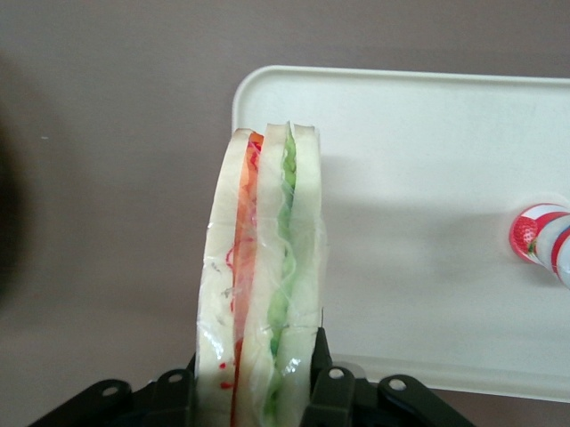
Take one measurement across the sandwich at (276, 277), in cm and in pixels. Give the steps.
True span ≈ 4.9 cm
Opposite edges: (202, 271), (322, 281)
Span in the image = sqrt((322 - 202)^2 + (281 - 271)^2) = 120 px
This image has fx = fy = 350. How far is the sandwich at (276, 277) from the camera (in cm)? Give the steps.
Depth = focal length * true span / span in the image = 350 * 4.9 / 120 = 14.3 cm
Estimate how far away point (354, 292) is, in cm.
30.4
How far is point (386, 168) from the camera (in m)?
0.280
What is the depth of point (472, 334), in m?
0.303
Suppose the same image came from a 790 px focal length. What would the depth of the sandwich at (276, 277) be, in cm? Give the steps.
Depth = focal length * true span / span in the image = 790 * 4.9 / 120 = 32.3 cm
